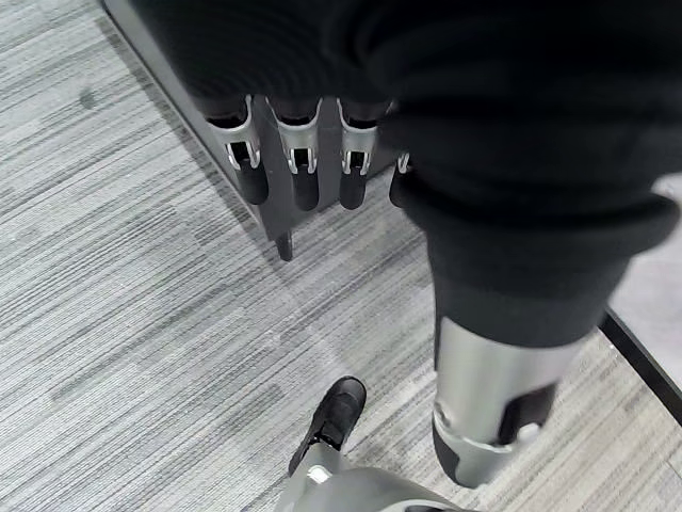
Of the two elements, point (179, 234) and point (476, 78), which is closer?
point (476, 78)

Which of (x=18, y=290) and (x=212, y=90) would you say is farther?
(x=18, y=290)

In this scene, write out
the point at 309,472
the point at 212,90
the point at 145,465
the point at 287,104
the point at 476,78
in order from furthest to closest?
the point at 145,465 > the point at 309,472 > the point at 287,104 > the point at 212,90 > the point at 476,78

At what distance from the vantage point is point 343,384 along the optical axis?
0.588 meters

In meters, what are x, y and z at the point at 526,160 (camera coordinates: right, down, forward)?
(0.027, -0.017, 0.049)

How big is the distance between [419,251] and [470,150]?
2.054 ft

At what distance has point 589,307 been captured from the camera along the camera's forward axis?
6.5 centimetres

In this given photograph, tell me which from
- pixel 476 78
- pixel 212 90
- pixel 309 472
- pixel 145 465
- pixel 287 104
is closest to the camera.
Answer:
pixel 476 78

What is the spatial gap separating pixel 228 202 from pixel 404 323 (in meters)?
0.409

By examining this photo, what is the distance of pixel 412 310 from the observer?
2.093 ft

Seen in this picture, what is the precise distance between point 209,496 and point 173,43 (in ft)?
2.136

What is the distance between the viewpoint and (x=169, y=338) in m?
0.580

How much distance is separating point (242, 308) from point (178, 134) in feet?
1.218

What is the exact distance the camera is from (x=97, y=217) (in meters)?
0.610

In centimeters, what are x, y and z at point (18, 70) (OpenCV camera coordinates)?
(-66.0, -41.0, 65.8)

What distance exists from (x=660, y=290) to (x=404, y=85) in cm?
73.6

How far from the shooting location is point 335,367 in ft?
1.974

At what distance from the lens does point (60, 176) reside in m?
0.619

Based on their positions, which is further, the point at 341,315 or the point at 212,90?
the point at 341,315

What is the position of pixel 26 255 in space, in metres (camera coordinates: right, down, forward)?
(-0.560, -0.034, 0.581)

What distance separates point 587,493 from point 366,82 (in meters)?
0.815

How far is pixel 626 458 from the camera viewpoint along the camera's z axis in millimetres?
620

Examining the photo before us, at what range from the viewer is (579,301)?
2.46 inches
